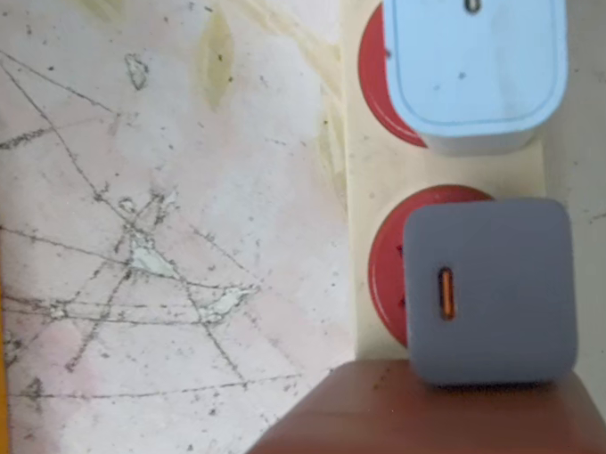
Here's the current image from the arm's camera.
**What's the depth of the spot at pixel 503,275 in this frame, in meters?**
Roughly 0.097 meters.

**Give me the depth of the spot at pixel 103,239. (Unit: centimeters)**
I'd estimate 18.7 centimeters.

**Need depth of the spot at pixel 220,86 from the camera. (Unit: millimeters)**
177 millimeters.

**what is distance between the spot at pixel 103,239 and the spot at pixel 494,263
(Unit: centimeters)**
About 12.5 centimeters, straight-line.

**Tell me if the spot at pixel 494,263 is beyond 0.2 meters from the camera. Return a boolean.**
false

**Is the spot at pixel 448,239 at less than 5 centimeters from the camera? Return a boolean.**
false

